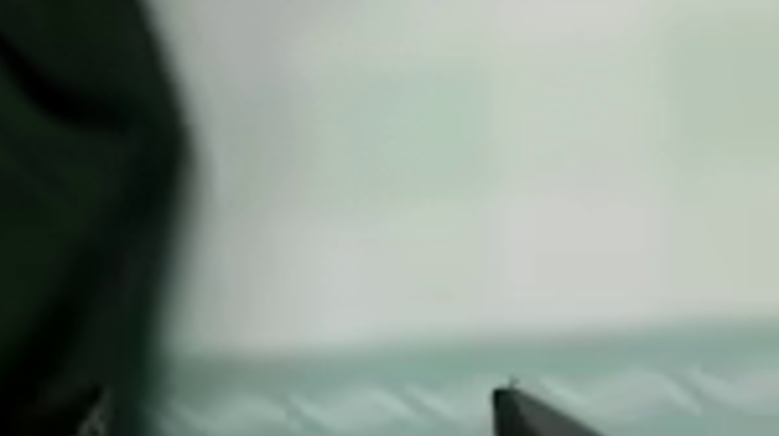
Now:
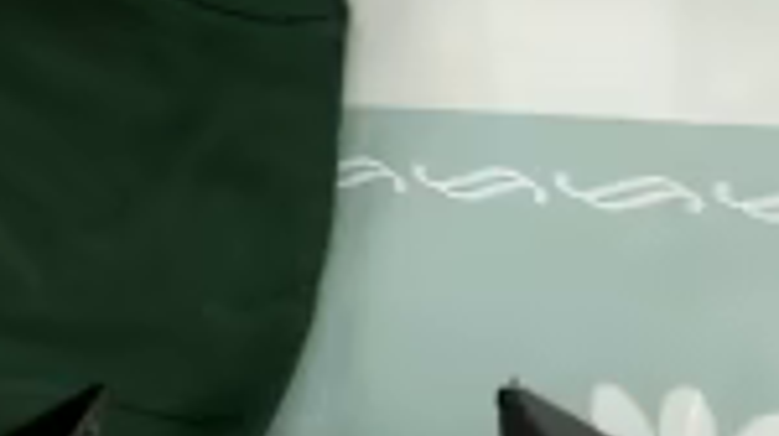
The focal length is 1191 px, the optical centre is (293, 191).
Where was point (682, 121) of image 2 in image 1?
[692, 334]
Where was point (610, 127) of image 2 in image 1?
[627, 347]
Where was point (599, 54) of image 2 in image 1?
[611, 278]
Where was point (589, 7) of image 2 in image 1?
[598, 236]
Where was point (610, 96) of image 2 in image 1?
[624, 317]
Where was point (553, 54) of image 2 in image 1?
[570, 282]
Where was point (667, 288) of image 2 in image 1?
out of view
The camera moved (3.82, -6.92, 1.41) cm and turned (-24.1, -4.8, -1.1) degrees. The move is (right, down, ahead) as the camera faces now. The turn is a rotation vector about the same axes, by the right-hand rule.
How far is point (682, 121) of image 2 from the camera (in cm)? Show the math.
In image 1: (692, 334)
Lens distortion: small
Corrected for the turn = (692, 334) rotated by (24.1, 4.8, 1.1) degrees = (828, -173)
Disparity in y = -173 - 121 = -294 px
Pixels from centre = -173 - 191 = -364 px
Depth = (focal length × move down - pixels from centre × move ahead) / disparity = (1191 × (-6.92) - (-364) × 1.41) / (-294) = (-8241.72 - (-513.24)) / (-294) = -7728.48 / (-294) = 26.3 cm
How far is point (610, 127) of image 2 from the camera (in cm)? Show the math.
In image 1: (627, 347)
Lens distortion: small
Corrected for the turn = (627, 347) rotated by (24.1, 4.8, 1.1) degrees = (754, -160)
Disparity in y = -160 - 127 = -287 px
Pixels from centre = -160 - 191 = -351 px
Depth = (focal length × move down - pixels from centre × move ahead) / disparity = (1191 × (-6.92) - (-351) × 1.41) / (-287) = (-8241.72 - (-494.91)) / (-287) = -7746.81 / (-287) = 27.0 cm
